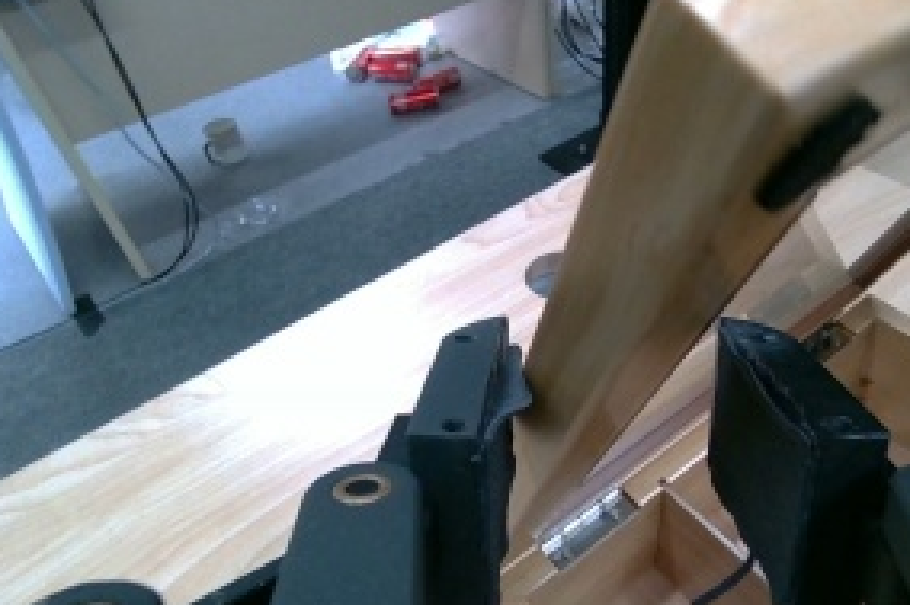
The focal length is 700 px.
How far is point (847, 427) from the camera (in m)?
0.073
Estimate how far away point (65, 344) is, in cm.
139.3
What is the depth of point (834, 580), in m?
0.077
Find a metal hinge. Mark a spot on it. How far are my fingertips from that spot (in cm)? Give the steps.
Where the fingertips would meet: pixel (613, 385), depth ≈ 11.4 cm
Metal hinge: pixel (603, 516), depth ≈ 25.9 cm
Forward = object depth - fingertip depth = 25.9 - 11.4 = 14.5 cm
Right of the fingertips ≈ 0.9 cm
Down from the fingertips ≈ 5.9 cm
Total distance = √(forward² + right² + down²) = √(14.5² + 0.9² + 5.9²) = 15.7 cm
